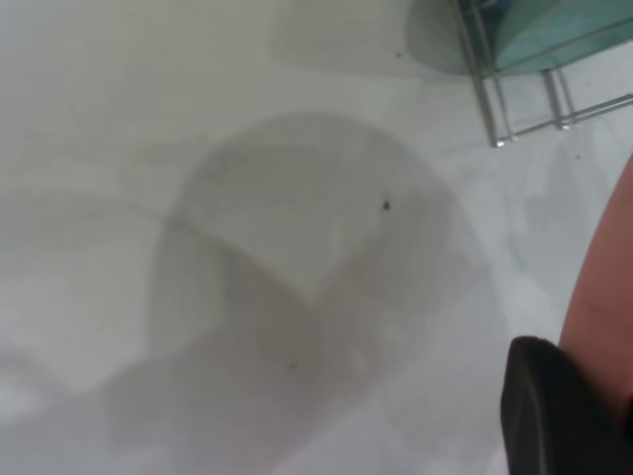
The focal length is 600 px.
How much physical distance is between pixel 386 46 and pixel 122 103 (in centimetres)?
13.8

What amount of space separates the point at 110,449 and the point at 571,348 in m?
0.133

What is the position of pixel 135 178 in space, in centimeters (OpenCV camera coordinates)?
(-6.0, -2.1, 19.5)

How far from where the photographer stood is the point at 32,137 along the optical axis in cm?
17.6

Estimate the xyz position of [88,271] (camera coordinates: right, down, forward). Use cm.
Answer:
(-7.0, 0.8, 18.1)

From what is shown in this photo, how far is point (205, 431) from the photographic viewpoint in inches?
7.82

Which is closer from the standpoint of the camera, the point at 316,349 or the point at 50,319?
the point at 50,319

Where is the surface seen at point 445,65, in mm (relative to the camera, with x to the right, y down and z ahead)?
(63, -92, 315)

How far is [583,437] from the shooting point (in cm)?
8.9

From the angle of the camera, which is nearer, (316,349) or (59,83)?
(59,83)

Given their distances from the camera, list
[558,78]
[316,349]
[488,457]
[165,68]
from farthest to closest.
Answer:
[558,78] → [488,457] → [316,349] → [165,68]

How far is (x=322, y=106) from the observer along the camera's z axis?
9.95 inches

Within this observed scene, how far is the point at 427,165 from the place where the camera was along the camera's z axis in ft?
0.964

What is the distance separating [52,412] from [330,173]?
0.444 ft

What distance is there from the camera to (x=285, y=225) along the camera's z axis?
231mm

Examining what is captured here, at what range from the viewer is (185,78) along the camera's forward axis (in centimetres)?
21.2

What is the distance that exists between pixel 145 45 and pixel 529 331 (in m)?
0.245

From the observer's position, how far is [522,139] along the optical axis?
1.171ft

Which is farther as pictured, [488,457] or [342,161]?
[488,457]

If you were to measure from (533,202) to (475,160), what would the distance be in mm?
58

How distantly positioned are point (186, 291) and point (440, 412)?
0.454ft

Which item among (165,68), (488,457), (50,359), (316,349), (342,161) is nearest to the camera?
(50,359)

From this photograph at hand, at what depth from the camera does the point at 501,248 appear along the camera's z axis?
0.327m
